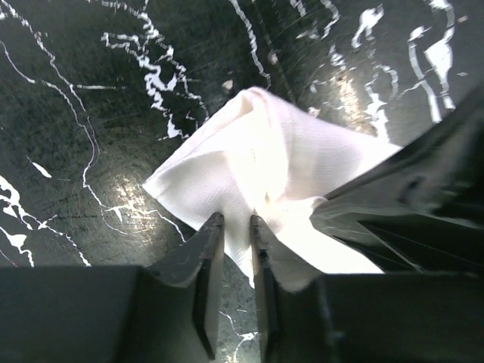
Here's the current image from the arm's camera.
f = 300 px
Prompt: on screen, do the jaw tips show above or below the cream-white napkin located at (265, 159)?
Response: below

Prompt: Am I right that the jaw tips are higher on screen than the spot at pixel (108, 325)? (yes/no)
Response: yes

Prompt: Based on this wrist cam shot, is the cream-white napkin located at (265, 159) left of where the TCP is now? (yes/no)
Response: no

